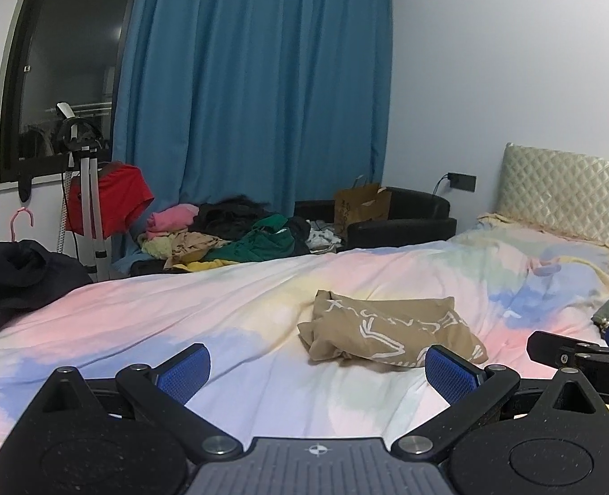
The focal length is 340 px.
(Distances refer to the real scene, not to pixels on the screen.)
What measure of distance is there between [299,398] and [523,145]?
62.66 inches

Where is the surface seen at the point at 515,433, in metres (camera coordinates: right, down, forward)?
(0.045, 0.039, 0.053)

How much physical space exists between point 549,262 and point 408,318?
591 millimetres

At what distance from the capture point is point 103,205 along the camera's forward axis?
1.203 metres

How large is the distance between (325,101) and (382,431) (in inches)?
77.99

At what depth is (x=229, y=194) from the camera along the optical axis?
5.886 ft

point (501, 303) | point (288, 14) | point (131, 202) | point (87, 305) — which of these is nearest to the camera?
point (87, 305)

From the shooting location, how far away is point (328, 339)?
47.7 cm

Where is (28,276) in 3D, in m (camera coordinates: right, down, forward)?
(-0.528, 0.045, 0.480)

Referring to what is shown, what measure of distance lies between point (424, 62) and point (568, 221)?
1.321 meters

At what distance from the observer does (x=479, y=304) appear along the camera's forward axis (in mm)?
656

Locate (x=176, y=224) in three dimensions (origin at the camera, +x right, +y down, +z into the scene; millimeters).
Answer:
(-594, -111, 1492)

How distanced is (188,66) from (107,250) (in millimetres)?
999

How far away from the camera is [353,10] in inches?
73.55

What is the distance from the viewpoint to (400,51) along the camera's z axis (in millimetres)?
1981

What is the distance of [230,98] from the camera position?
1.667 m

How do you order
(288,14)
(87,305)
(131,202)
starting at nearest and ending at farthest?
(87,305), (131,202), (288,14)

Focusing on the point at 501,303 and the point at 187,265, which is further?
the point at 187,265

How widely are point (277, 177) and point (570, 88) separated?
5.444 ft

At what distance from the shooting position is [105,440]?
5.3 centimetres

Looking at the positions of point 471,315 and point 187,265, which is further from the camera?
point 187,265

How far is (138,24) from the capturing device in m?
1.295

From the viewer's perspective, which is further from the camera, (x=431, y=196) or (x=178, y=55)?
(x=431, y=196)
